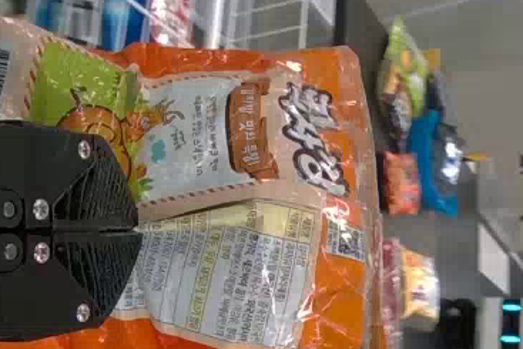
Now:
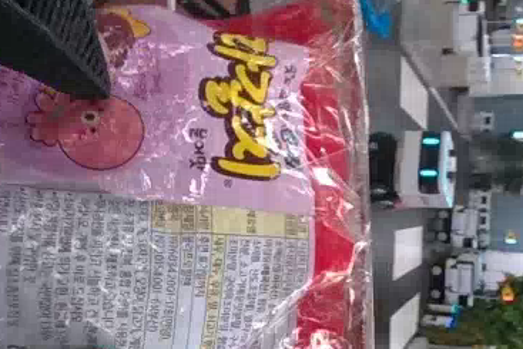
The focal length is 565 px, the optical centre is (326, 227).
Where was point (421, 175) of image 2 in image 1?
[503, 342]
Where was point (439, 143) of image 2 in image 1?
[520, 309]
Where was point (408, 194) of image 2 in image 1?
out of view
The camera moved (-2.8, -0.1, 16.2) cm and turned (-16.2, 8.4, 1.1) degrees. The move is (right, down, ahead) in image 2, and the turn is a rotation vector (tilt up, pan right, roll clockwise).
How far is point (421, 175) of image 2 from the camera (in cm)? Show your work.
In image 1: (503, 342)
Lens distortion: small
Corrected for the turn = (503, 342) rotated by (16.2, -8.4, -1.1) degrees = (413, 177)
Parallax in x = 413 - 421 = -8 px, too small to triangulate
Estimated depth ~ 463.4 cm
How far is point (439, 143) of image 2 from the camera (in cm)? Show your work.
In image 1: (520, 309)
Lens distortion: small
Corrected for the turn = (520, 309) rotated by (16.2, -8.4, -1.1) degrees = (431, 145)
Parallax in x = 431 - 439 = -8 px, too small to triangulate
Estimated depth ~ 459.7 cm
